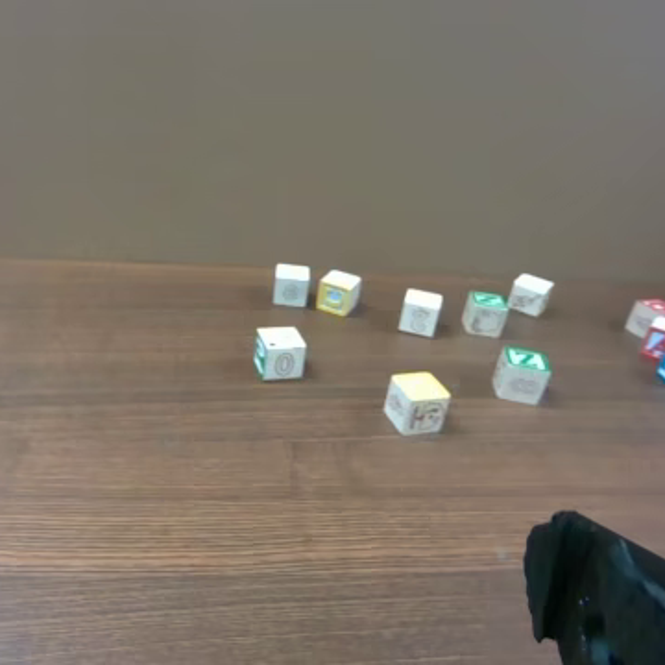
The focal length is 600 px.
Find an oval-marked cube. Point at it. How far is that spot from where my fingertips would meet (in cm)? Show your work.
Where the fingertips would meet: at (249, 546), depth: about 9.5 cm
Oval-marked cube: at (420, 396), depth: about 39.6 cm
Forward = object depth - fingertip depth = 39.6 - 9.5 = 30.1 cm
Right of the fingertips: about 11.0 cm
Down from the fingertips: about 0.7 cm
Straight-line distance = sqrt(forward^2 + right^2 + down^2) = sqrt(30.1^2 + 11.0^2 + 0.7^2) = 32.1 cm
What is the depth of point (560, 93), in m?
0.57
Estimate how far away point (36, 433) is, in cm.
37.4
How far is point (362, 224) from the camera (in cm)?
62.4
